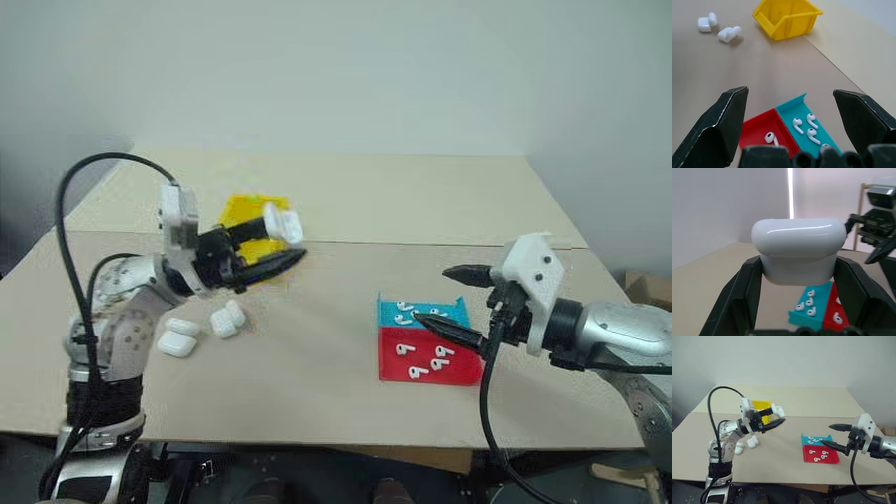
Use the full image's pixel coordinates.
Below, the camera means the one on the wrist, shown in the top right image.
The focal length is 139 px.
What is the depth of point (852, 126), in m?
0.08
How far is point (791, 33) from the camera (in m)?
0.41
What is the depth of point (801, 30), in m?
0.42
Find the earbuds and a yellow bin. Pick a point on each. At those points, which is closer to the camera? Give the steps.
Earbuds: at (811, 132), depth: about 23.5 cm
Yellow bin: at (787, 17), depth: about 34.8 cm
Comparison: 23.5 < 34.8
Closer: earbuds
